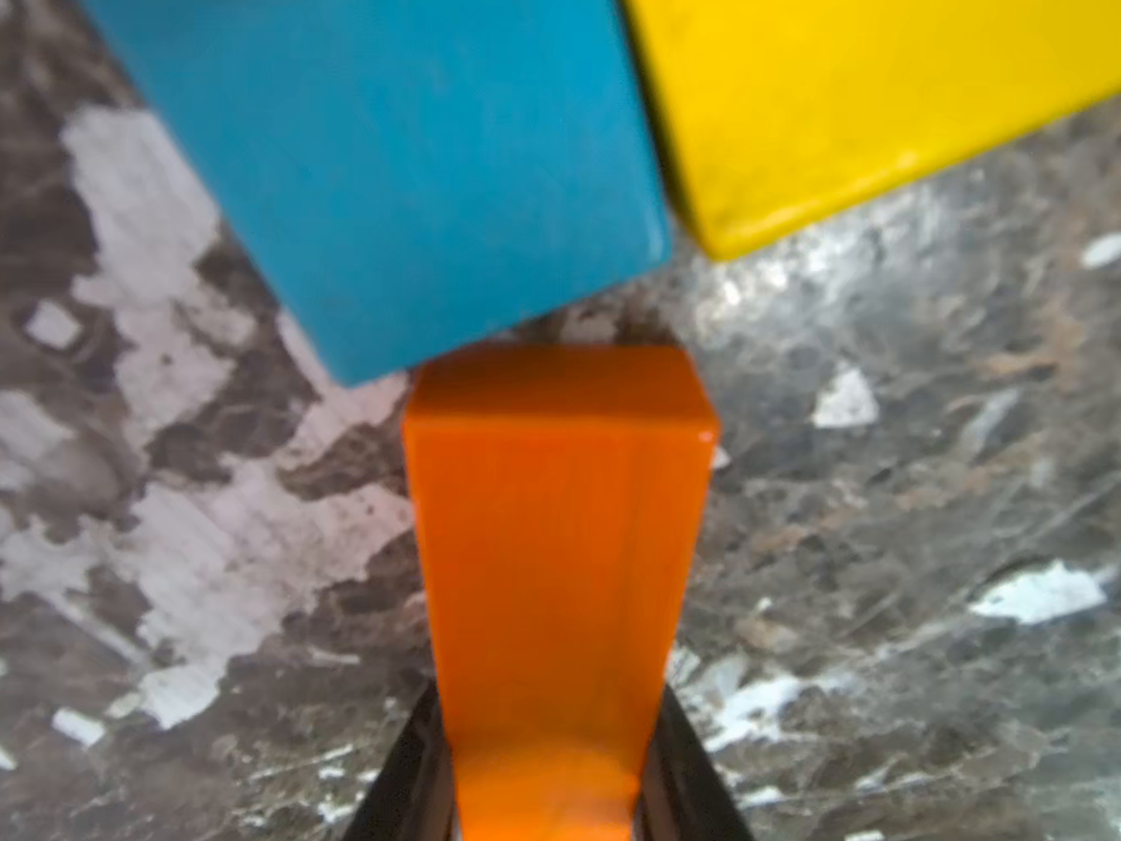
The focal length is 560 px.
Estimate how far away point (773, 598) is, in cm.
8.6
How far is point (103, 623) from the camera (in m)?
0.08
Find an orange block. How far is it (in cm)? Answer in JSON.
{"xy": [574, 650], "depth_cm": 6.8}
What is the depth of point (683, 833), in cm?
6.3
